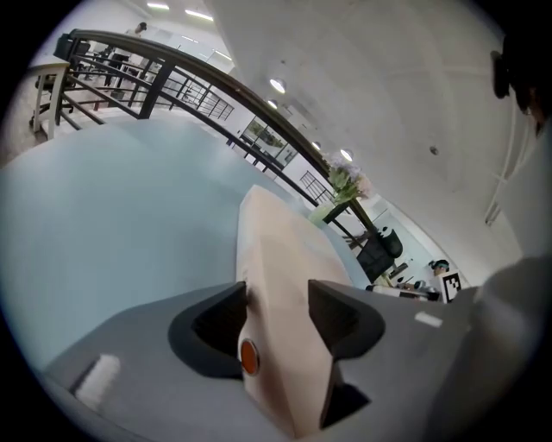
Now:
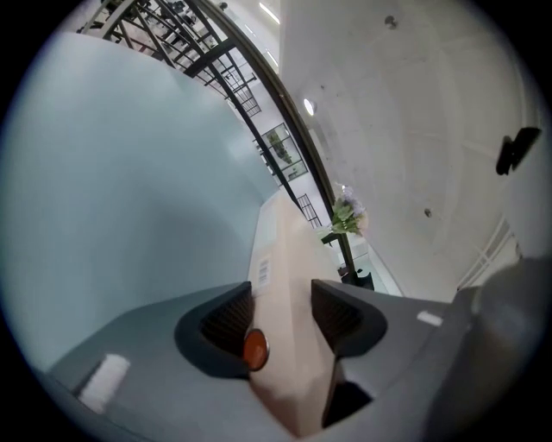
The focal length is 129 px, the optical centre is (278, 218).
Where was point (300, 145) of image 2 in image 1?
[277, 130]
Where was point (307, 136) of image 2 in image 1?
[280, 119]
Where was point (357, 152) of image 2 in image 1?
[343, 112]
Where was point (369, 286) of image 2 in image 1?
[395, 243]
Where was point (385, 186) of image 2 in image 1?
[383, 137]
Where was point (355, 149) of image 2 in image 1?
[340, 110]
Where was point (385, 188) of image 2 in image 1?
[384, 138]
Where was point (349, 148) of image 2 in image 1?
[334, 111]
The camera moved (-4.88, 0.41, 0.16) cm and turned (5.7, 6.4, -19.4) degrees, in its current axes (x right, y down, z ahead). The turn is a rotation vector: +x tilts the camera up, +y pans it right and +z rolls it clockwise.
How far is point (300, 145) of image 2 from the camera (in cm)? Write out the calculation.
In image 1: (277, 130)
Lens distortion: too large to triangulate
Depth ≈ 60.9 cm
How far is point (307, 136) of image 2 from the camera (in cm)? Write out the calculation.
In image 1: (280, 119)
Lens distortion: too large to triangulate
Depth ≈ 57.9 cm
